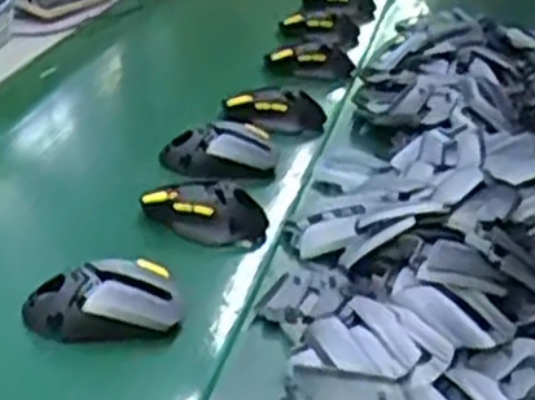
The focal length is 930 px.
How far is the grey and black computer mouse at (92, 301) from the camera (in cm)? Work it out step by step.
Edge pixels: (21, 308), (182, 300)
Actual span ≈ 12.3 cm
Span in pixels = √((182 - 21)² + (308 - 300)²) = 161 px
Distance from the camera = focal length · actual span / span in pixels = 930 · 12.3 / 161 = 71.0 cm
